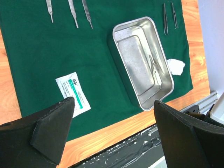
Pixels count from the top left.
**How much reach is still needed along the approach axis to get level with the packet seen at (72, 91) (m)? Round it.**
0.10

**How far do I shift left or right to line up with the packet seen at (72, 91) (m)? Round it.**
left: 0.09

